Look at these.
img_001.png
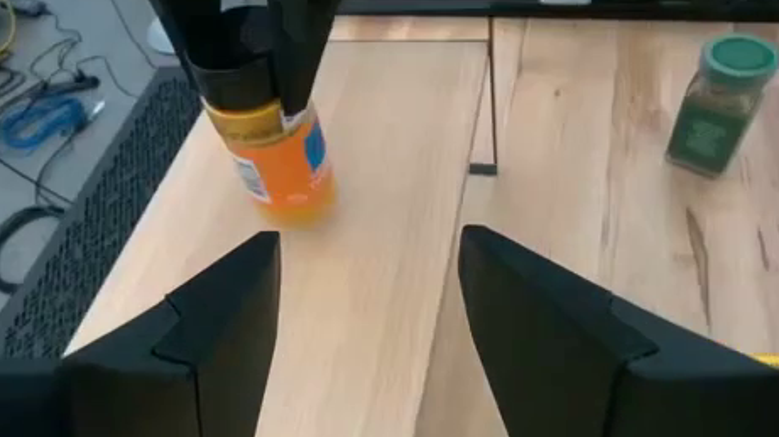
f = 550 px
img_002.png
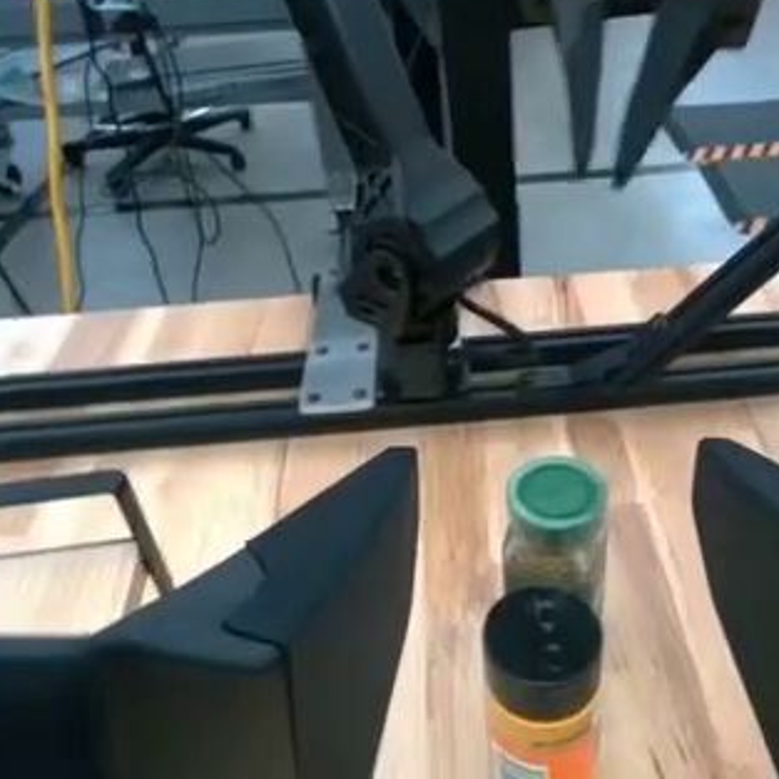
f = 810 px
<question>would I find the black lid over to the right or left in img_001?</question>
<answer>left</answer>
